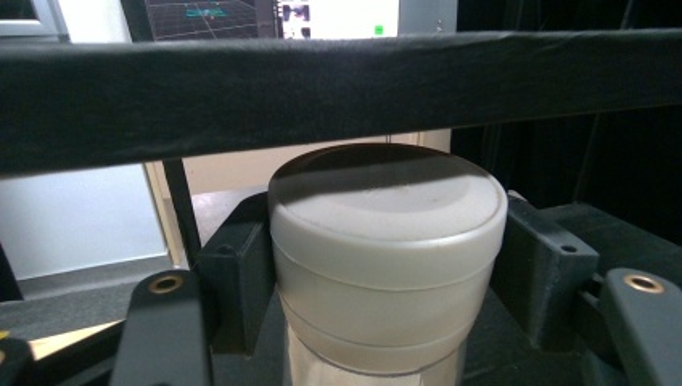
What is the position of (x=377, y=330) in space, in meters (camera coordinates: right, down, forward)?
(0.007, 0.027, 0.069)

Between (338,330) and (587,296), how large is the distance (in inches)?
1.94

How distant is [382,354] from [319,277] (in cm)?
2.1

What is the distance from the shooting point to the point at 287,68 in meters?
0.067

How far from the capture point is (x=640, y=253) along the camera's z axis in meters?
0.294

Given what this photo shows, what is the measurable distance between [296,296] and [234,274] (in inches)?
0.58

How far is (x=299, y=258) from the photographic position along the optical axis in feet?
0.226

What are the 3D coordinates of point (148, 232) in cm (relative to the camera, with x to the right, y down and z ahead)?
(-71.8, 14.6, 129.6)

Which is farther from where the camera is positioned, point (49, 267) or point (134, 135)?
point (49, 267)

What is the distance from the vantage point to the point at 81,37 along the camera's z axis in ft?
3.378

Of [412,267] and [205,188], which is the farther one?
[205,188]

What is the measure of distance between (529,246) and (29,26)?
1338 millimetres

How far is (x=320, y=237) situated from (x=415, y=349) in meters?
0.031

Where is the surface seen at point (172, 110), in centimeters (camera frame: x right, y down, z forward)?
(-3.1, -1.5, 6.5)

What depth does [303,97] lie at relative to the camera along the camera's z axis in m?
0.071

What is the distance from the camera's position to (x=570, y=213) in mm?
363

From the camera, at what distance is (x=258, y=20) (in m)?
1.391

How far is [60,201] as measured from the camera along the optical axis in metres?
1.129

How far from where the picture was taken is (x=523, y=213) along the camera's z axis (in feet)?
0.271

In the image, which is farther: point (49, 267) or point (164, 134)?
point (49, 267)

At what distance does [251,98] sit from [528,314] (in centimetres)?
7.4
